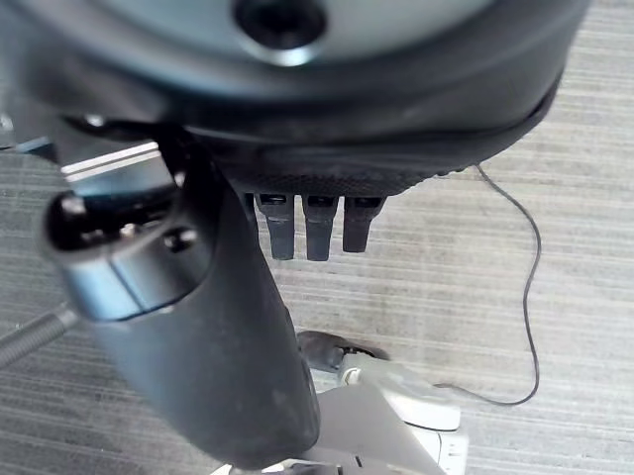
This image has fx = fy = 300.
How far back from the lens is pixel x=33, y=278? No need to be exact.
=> 71 centimetres.
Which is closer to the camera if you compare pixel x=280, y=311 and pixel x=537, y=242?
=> Pixel x=280, y=311.
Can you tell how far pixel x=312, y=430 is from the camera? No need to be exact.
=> 14 centimetres.
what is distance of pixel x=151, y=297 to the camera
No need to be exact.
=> 5 centimetres.
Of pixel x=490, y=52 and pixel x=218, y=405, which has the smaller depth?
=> Pixel x=490, y=52.
